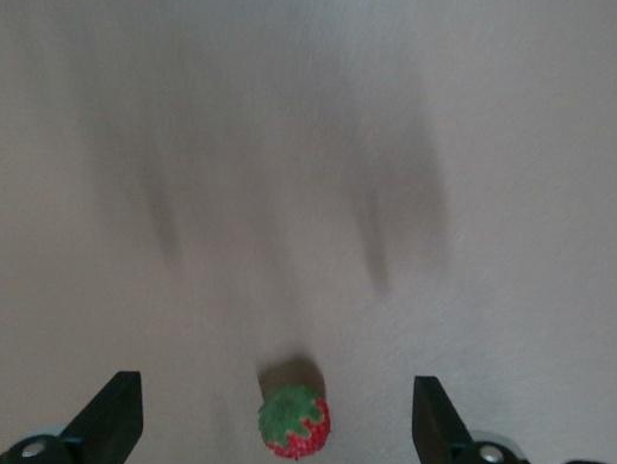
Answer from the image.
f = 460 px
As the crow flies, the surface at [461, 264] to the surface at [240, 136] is eleven centimetres.
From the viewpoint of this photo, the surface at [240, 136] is twenty-one centimetres away.
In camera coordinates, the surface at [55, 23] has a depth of twenty-one centimetres.
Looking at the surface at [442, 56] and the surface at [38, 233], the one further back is the surface at [38, 233].
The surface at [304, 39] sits twenty centimetres from the camera.
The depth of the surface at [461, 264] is twenty centimetres.
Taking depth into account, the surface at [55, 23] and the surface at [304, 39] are twelve centimetres apart.
